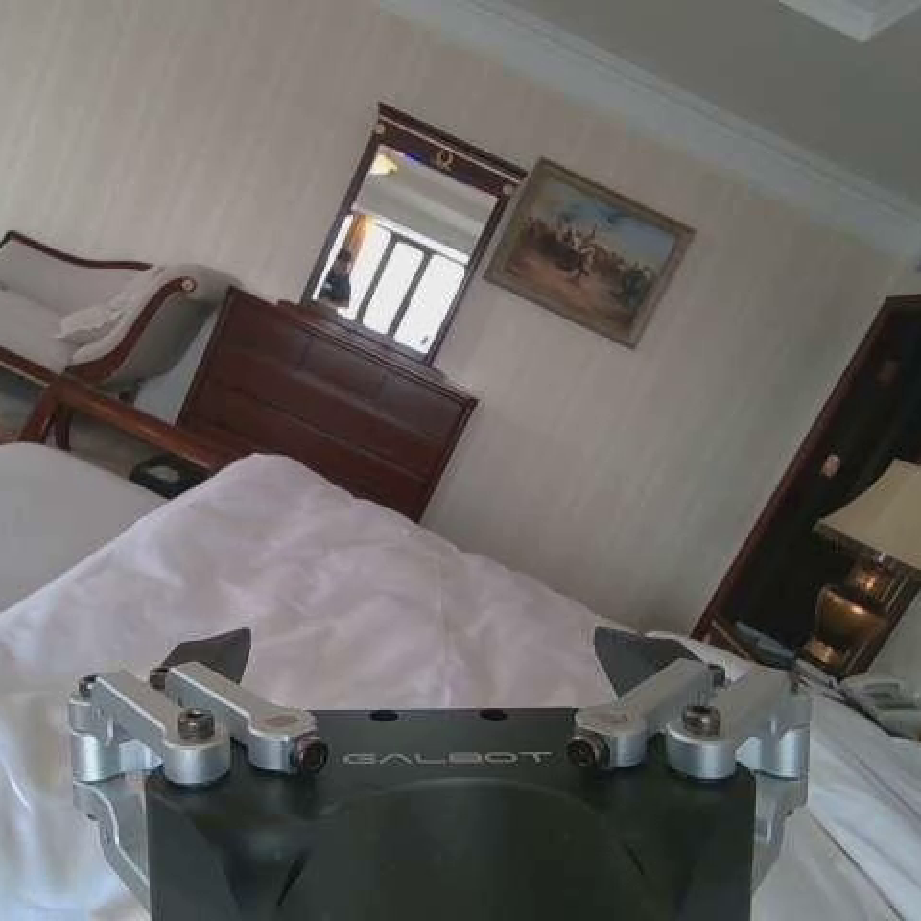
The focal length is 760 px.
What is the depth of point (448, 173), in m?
3.500
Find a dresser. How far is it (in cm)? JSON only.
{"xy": [292, 384], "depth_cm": 329.2}
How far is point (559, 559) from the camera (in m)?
3.833
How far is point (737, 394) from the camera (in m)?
3.659
